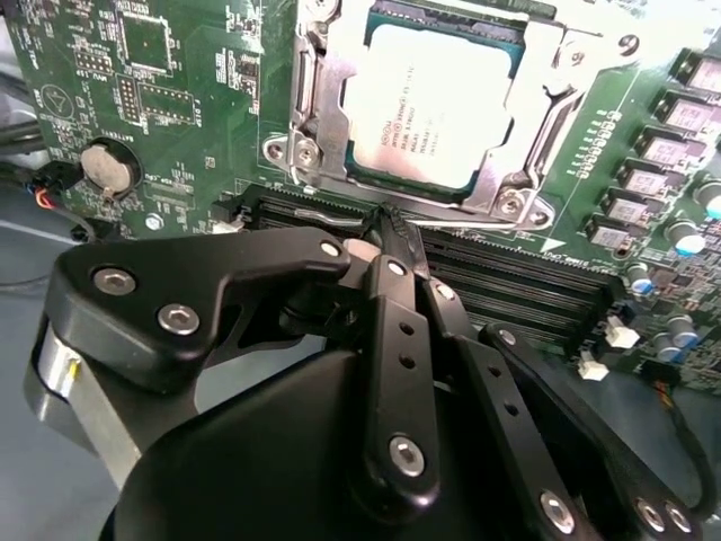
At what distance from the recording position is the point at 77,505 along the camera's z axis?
12.4cm

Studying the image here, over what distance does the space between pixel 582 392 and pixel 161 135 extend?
194mm

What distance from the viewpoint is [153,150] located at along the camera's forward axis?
169mm

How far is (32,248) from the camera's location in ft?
0.635

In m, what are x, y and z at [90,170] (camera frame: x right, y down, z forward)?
(-0.105, -0.038, 0.173)

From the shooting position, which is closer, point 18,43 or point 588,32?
point 588,32

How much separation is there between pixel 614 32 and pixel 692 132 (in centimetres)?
3.6

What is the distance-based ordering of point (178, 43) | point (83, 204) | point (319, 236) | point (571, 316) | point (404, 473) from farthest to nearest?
point (83, 204)
point (571, 316)
point (178, 43)
point (319, 236)
point (404, 473)

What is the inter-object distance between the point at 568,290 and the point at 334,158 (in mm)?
100

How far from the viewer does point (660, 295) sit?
0.538 ft

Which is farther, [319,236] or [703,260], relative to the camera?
[703,260]

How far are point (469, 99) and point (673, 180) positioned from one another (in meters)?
0.069

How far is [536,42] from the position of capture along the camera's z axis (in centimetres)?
11.6

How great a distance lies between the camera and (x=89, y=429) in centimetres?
7.1

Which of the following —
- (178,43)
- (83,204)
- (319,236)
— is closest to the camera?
(319,236)

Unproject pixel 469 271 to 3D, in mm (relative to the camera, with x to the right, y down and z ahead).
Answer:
(42, 2, 172)

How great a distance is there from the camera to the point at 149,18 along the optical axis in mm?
138

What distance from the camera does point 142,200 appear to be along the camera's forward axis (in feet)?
0.610

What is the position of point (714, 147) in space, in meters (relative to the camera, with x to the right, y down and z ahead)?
(0.104, -0.035, 0.129)

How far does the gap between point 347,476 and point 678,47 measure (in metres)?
0.133

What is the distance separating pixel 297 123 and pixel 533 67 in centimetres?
7.2

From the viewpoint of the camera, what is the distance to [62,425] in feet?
0.256

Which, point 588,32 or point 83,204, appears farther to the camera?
point 83,204
